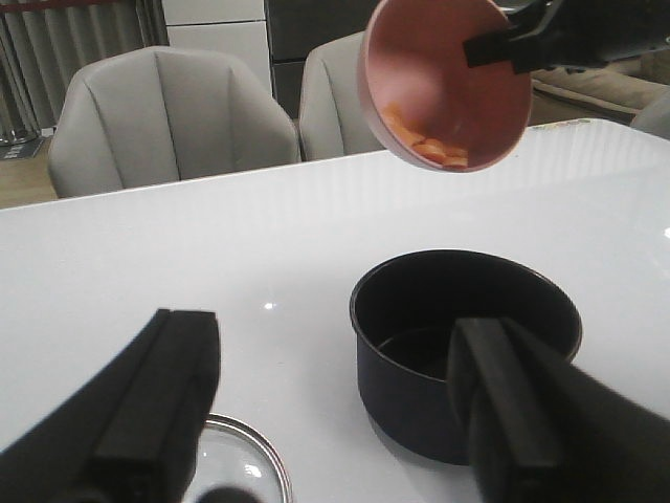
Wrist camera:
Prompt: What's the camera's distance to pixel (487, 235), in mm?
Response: 675 millimetres

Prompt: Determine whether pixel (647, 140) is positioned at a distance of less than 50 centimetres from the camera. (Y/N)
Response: N

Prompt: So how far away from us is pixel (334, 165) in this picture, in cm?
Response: 91.6 centimetres

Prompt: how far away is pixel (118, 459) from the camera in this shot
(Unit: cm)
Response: 6.7 centimetres

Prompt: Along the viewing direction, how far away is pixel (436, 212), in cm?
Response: 73.8 centimetres

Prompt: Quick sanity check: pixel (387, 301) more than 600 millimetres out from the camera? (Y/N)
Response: N

